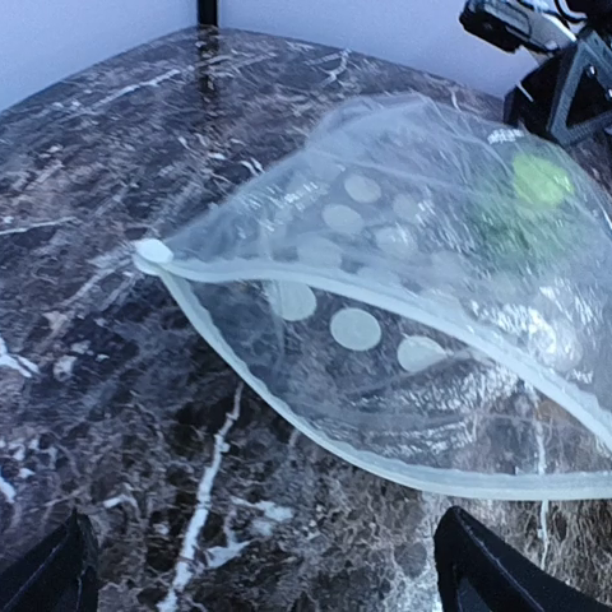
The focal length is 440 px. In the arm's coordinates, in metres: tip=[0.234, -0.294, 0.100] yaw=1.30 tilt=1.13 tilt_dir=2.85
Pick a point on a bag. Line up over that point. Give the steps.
Bag: at (423, 383)
Spot straight below the gripper: (259, 576)
Gap right in the image ~ 0.089 m
Gap up in the image ~ 0.095 m
Image right, in the arm's axes = (cos(yaw), sin(yaw)) = (cos(1.30), sin(1.30)) = (0.267, 0.964)
Image up, in the arm's axes = (-sin(yaw), cos(yaw)) = (-0.964, 0.267)
Move = gap right * image right + gap up * image up = 0.089 * (0.267, 0.964) + 0.095 * (-0.964, 0.267) = (-0.068, 0.111) m
New position = tip + move = (0.234, -0.294) + (-0.068, 0.111) = (0.166, -0.183) m
Distance to move = sqrt((-0.068)**2 + 0.111**2) = 0.130 m
Already lined up (within 0.02 m)? 0.130 >= 0.02, so no
